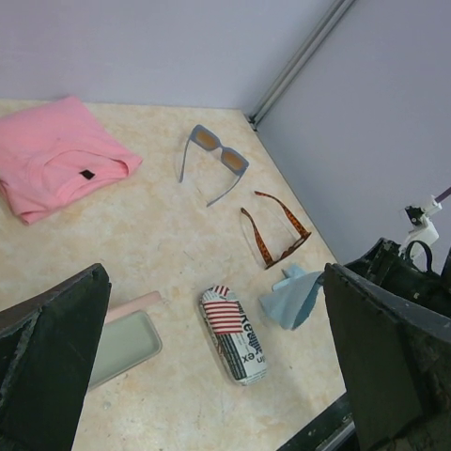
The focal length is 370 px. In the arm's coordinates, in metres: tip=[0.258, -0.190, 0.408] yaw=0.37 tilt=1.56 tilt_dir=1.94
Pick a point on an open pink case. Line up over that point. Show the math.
Open pink case: at (120, 343)
Where the gripper would land: (62, 435)
Offset right in the image ≈ 0.048 m
Offset up in the image ≈ 0.118 m
Image right, in the arm's axes = (cos(yaw), sin(yaw)) = (cos(0.37), sin(0.37)) = (0.932, 0.362)
Image up, in the arm's axes = (-sin(yaw), cos(yaw)) = (-0.362, 0.932)
Move = offset right · image right + offset up · image up = 0.048 · (0.932, 0.362) + 0.118 · (-0.362, 0.932) = (0.002, 0.127) m
New position = tip + move = (0.258, -0.190) + (0.002, 0.127) = (0.260, -0.063) m
Length of the move = √(0.002² + 0.127²) = 0.127 m
Lined up before moving (within 0.02 m)? 0.127 ≥ 0.02, so no
